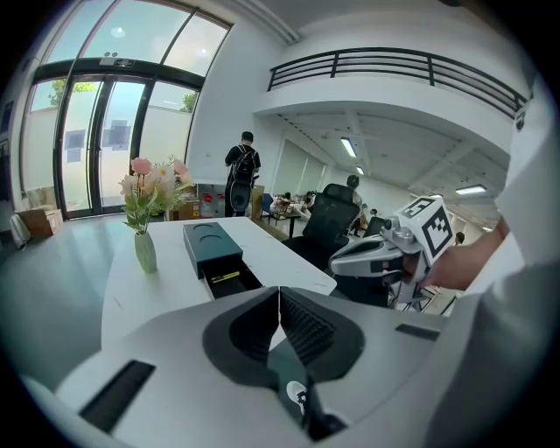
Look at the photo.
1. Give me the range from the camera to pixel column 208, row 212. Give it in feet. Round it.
7
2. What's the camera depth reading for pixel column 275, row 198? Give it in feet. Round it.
14
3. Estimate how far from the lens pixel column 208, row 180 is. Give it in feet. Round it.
8
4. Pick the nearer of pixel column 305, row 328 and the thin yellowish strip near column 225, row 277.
pixel column 305, row 328
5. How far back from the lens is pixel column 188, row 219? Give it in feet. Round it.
6
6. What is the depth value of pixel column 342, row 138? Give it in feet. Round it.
8
